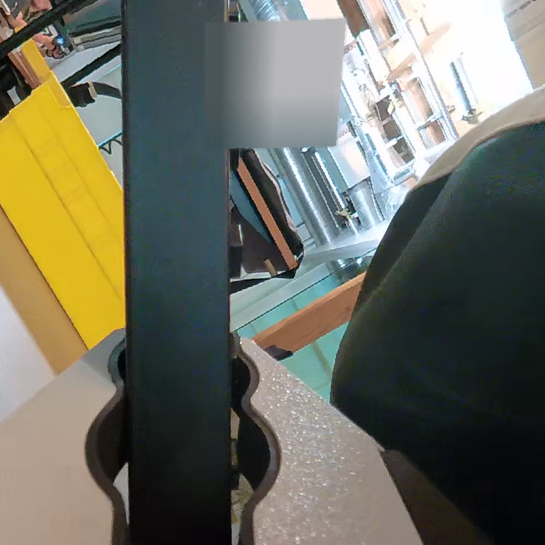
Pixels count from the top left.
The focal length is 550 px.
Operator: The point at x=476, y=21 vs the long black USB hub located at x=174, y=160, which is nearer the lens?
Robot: The long black USB hub located at x=174, y=160.
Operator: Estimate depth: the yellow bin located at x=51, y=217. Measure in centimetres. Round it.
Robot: Around 49 cm.
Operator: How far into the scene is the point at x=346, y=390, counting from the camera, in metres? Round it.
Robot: Around 0.21 m.
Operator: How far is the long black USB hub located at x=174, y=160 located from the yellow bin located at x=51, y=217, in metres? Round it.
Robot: Around 0.43 m.
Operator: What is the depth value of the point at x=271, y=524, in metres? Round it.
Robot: Around 0.07 m.
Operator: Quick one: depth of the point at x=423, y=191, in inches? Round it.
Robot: Around 9 in.
